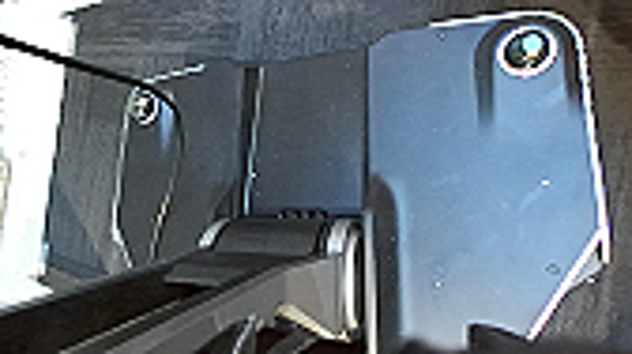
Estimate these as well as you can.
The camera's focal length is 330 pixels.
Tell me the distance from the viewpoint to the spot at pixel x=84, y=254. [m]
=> 0.949
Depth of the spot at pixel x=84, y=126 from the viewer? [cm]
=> 96.8
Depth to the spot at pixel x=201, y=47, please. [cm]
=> 84.5
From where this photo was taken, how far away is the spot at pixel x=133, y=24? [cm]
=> 91.6
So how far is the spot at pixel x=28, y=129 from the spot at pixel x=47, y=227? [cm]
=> 29.9
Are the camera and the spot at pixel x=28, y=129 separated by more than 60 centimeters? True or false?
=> True
